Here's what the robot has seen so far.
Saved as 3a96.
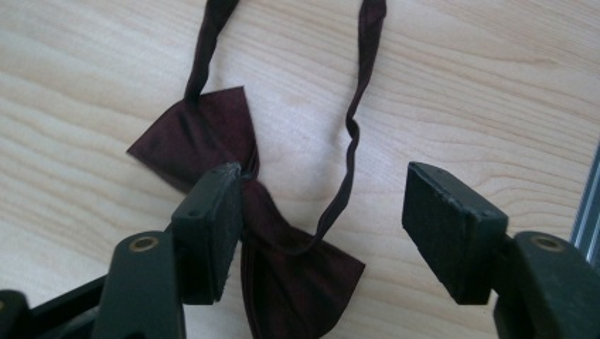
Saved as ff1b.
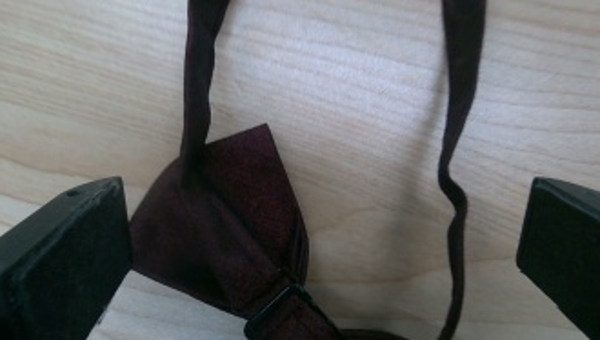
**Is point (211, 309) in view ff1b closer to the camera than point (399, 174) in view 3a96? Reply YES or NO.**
YES

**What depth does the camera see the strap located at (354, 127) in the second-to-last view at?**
6.0 inches

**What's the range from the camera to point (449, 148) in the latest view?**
4.8 inches

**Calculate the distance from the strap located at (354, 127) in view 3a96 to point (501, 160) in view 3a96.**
3.1 inches

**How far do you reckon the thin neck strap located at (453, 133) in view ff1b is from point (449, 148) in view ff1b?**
0.2 inches

